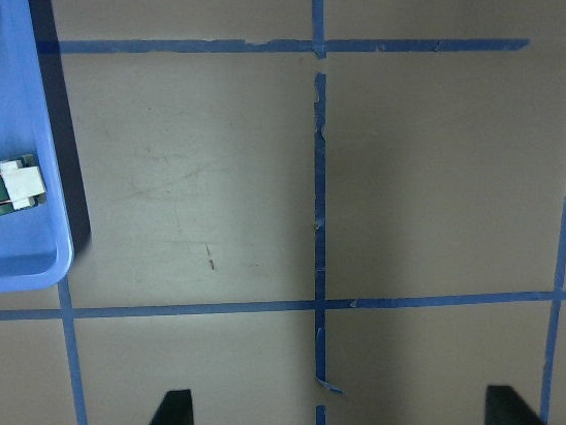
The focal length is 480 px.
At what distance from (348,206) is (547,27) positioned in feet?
0.764

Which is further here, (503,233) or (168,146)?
(503,233)

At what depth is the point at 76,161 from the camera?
16.82 inches

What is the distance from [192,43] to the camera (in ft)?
1.342

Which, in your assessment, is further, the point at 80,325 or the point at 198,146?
the point at 80,325

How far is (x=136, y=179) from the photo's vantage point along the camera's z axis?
1.420 feet

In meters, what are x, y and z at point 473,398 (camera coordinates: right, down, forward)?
(0.202, 0.197, 0.496)

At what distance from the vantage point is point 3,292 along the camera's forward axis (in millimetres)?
424

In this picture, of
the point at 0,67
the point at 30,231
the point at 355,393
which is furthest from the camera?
the point at 355,393

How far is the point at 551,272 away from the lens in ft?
1.531

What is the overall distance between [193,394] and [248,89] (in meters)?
0.303

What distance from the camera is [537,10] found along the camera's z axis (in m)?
0.412

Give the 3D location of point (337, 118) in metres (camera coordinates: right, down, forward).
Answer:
(0.048, -0.083, 0.427)

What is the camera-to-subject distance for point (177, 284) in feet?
1.497

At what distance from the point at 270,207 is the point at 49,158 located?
0.188 meters

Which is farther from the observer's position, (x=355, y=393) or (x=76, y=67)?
(x=355, y=393)

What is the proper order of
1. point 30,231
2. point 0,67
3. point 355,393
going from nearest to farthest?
point 0,67 → point 30,231 → point 355,393

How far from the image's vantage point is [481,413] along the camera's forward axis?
0.500 metres

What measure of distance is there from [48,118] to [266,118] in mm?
177

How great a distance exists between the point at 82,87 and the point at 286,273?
0.243 metres

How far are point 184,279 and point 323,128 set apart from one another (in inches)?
7.54

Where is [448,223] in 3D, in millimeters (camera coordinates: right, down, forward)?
(158, 11, 452)

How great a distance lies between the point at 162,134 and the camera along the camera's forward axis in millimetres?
425
